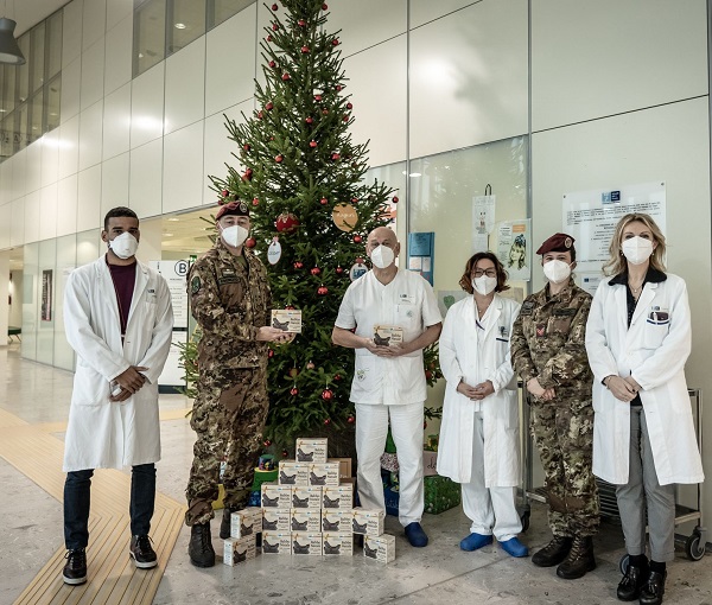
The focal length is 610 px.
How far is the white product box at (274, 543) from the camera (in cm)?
320.9
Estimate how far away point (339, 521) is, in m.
3.19
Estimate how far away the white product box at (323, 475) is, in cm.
326.8
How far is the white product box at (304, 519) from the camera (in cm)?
320.9
